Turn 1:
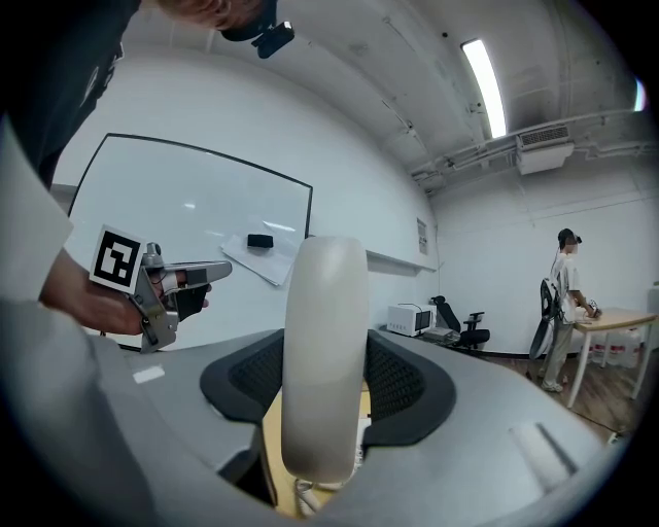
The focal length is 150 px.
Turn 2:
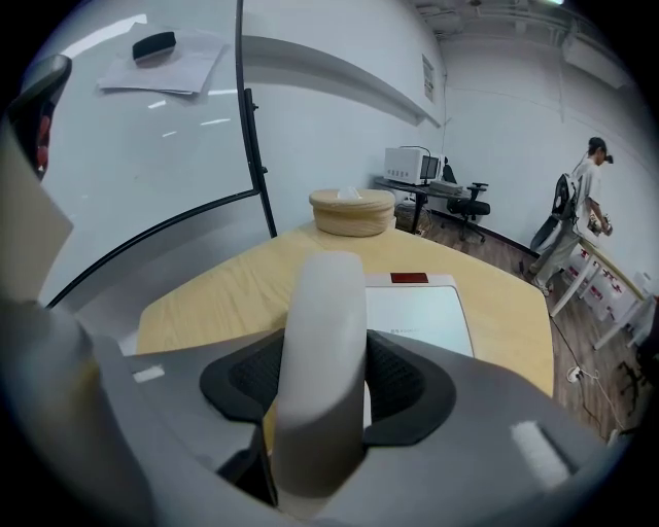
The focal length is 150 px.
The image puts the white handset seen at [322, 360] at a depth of 2.9 inches.
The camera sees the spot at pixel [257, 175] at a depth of 17.1 inches.
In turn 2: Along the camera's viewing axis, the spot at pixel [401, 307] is 5.9 inches out.
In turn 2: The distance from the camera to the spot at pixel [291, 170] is 30.8 inches.
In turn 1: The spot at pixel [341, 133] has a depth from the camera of 54.0 inches.
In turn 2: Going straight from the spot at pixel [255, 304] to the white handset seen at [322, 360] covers 7.5 inches.
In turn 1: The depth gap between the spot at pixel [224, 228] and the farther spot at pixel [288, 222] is 7.2 inches.
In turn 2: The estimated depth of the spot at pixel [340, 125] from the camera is 32.6 inches.
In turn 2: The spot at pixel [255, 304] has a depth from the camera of 8.9 inches.
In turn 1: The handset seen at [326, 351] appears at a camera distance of 3.0 inches.
